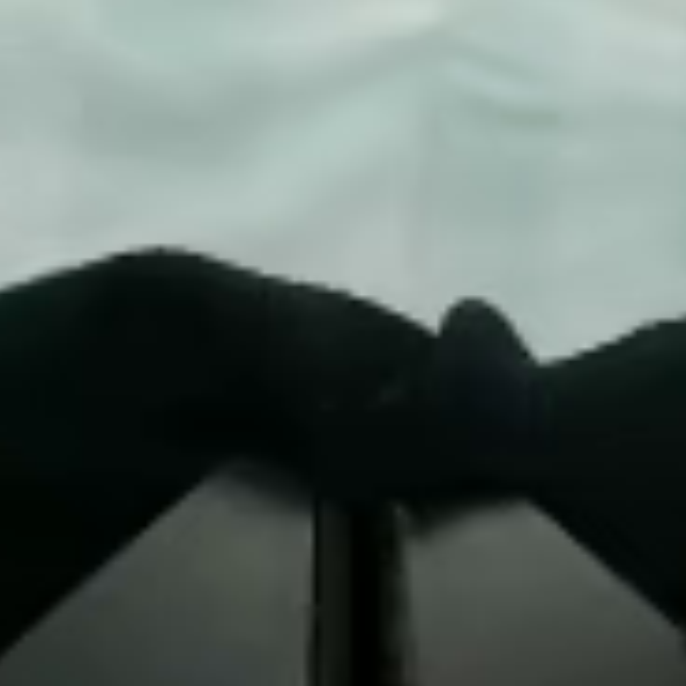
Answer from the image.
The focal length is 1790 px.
need distance the spot at pixel 436,301 to the spot at pixel 674,294
[inches]
2.8in
closer to camera: the spot at pixel 637,70 or the spot at pixel 93,167?
the spot at pixel 93,167
I want to know how far the spot at pixel 316,197 is from the spot at pixel 495,190. [inches]
1.8in
how far apart the spot at pixel 41,93 and the spot at pixel 637,70
[inches]
5.9in
In this picture, how far from the camera is the spot at pixel 495,190 (inches)?
15.4in
